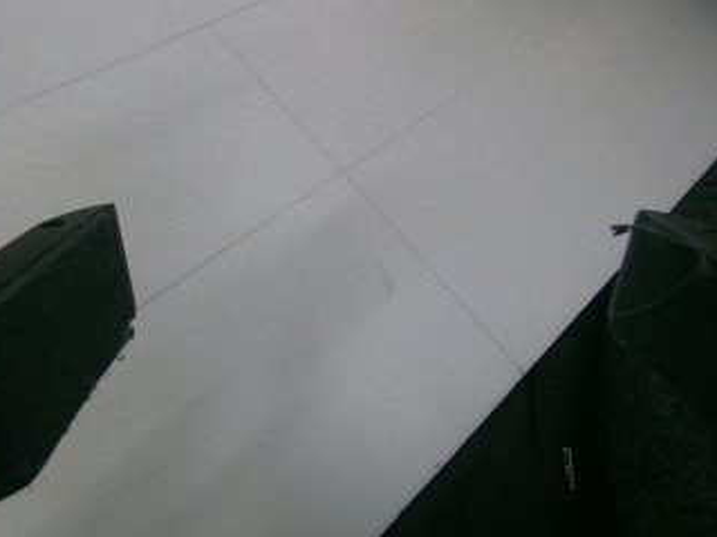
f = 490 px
What's the difference between how far pixel [574, 338] is and how far pixel [554, 305] is from the camera? Answer in a sentence. Relative to the camera, pixel [574, 338] is deeper than pixel [554, 305] by 3.8 centimeters.
How far is pixel [211, 390] from where the picture was taken? Answer in a sentence. The depth of pixel [211, 390] is 15.6 centimeters.
Give the depth of pixel [621, 361] relative to the camera. Answer in a sentence. Measured from the camera, pixel [621, 361] is 23.4 centimeters away.
I wonder if pixel [182, 359] is further away from the camera than pixel [480, 296]. Answer yes or no. no
depth of pixel [632, 493]
Answer in a sentence. The range from the camera to pixel [632, 493] is 21.9 centimeters.
What's the length of the vector from pixel [480, 296] to pixel [632, 493]? Answer in a sentence. Pixel [480, 296] and pixel [632, 493] sit about 11.7 centimeters from each other.
